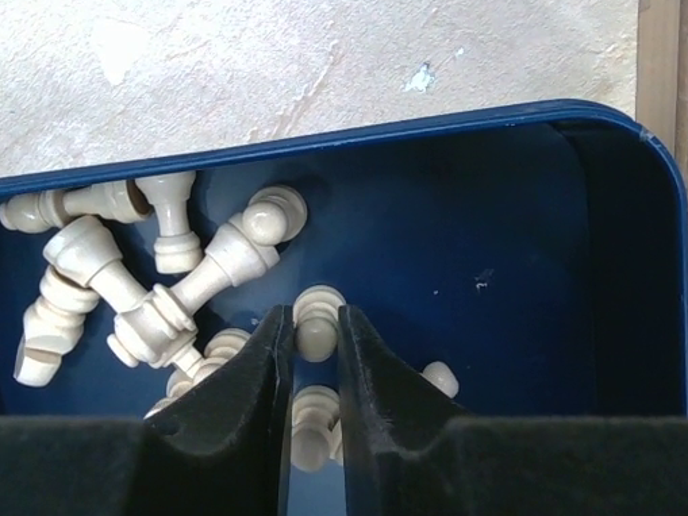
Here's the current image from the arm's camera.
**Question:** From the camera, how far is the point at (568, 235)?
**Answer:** 16.2 centimeters

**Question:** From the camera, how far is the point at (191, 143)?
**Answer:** 16.6 centimeters

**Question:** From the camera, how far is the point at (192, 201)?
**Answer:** 16.7 centimeters

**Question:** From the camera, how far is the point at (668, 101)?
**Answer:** 14.0 centimeters

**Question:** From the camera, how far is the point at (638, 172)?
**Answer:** 11.6 centimeters

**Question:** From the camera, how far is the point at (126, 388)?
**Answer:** 18.0 centimeters

